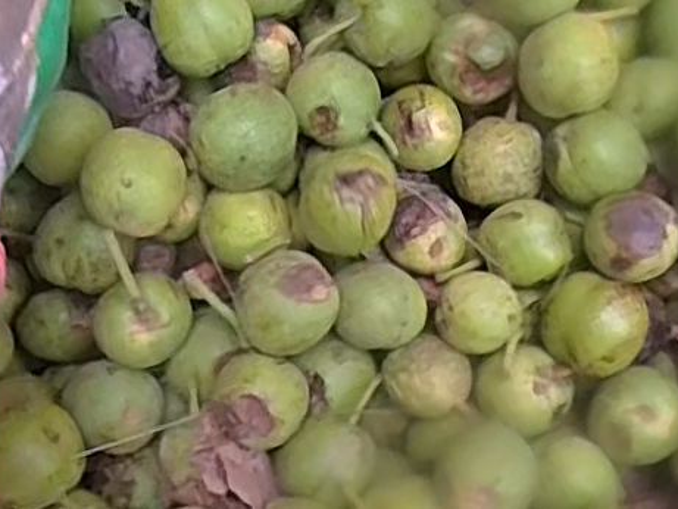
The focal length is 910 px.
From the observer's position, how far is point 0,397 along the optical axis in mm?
423

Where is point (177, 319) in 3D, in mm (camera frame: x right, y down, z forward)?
(-75, 30, 418)

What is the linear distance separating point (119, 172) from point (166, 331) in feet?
0.251

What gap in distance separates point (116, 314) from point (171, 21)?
5.35 inches

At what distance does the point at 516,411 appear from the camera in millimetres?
426

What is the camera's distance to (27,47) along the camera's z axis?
0.312 metres

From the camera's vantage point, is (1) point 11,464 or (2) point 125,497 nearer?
(1) point 11,464

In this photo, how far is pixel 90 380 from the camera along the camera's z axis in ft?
1.392

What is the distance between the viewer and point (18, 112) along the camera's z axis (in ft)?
1.019

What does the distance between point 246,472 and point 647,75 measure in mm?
270

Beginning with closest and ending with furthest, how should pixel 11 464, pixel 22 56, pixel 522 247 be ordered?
pixel 22 56 → pixel 11 464 → pixel 522 247

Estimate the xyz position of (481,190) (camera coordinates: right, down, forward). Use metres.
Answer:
(0.071, -0.032, 0.451)

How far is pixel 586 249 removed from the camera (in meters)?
0.435

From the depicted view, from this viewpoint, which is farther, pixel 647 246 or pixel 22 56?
pixel 647 246

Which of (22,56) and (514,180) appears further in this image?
(514,180)

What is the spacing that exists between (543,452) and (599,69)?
178 mm

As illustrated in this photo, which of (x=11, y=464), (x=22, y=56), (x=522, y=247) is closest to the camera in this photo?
(x=22, y=56)

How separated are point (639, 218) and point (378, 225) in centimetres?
11.7

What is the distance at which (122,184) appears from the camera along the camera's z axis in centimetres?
38.7

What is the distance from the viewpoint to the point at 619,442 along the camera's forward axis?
16.39 inches

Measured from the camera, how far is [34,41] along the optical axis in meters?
0.315

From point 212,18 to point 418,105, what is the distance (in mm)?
106

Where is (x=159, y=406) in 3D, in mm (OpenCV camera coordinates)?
(-86, 73, 437)
